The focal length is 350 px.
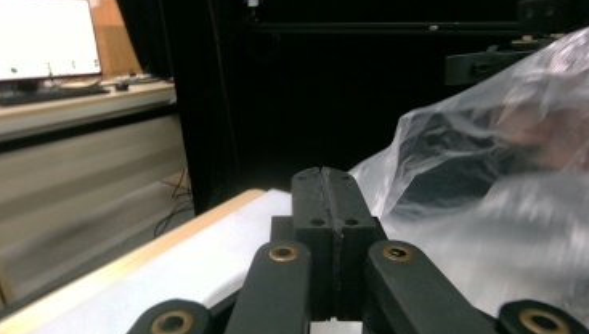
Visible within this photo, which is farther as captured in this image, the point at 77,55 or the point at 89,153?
the point at 77,55

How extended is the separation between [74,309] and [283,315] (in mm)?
519

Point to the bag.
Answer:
[527, 182]

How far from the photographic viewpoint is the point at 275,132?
5.010ft

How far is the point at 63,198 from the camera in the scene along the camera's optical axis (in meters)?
1.50

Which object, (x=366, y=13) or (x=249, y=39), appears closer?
(x=366, y=13)

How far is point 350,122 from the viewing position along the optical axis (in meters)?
1.36

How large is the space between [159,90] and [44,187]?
0.68m

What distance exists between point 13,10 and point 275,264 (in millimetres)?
2102

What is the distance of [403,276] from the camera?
2.52 inches

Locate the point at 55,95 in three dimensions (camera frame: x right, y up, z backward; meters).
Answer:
(-1.098, 0.327, -1.573)

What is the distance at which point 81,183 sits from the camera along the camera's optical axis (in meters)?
1.55

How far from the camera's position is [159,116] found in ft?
4.65

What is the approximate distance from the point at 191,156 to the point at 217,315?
5.444 ft

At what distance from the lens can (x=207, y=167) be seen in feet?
5.49

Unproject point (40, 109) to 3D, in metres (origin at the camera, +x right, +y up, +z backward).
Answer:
(-0.960, 0.215, -1.295)

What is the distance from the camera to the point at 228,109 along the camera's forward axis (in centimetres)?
155.4

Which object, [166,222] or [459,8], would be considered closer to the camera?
[459,8]
